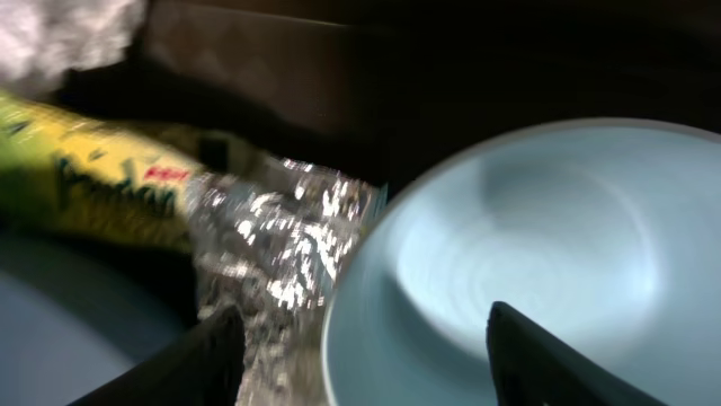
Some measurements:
**Would you say the spot at pixel (296,250) lies more than 0.1 metres from where the camera is?**
Yes

**How far back from the lens is the spot at pixel (561,303)? (Unit: metres)**
Roughly 0.135 metres

**Say the depth of the spot at pixel (305,210). (Unit: metres)**
Roughly 0.122 metres

**Is the separation between the spot at pixel (368,82) and the camera under 0.3 metres?**
Yes

**Checking: how far is the spot at pixel (692,246) from my camera right now? (Unit: metres)**
Roughly 0.124 metres

**The spot at pixel (403,332) is how far from the camera? (Unit: metres)**
Roughly 0.135 metres

